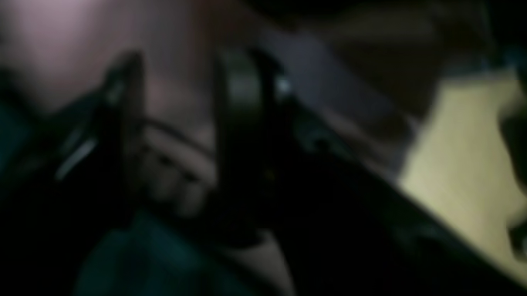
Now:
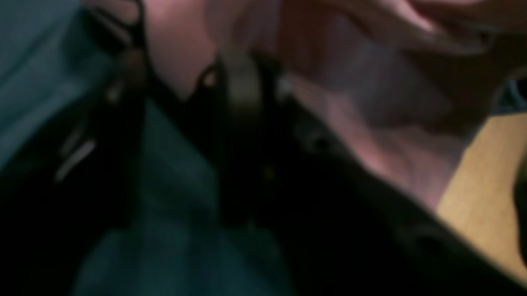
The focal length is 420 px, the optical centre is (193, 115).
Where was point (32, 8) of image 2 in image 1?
out of view
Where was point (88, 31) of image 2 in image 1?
out of view
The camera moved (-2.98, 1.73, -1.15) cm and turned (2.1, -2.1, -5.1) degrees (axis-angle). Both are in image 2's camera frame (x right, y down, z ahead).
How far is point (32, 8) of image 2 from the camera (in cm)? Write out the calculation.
Same point in image 1: out of view, so can't triangulate
Estimated depth ≈ 14.7 cm
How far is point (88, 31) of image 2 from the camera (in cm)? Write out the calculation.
Same point in image 1: out of view, so can't triangulate
Estimated depth ≈ 15.4 cm
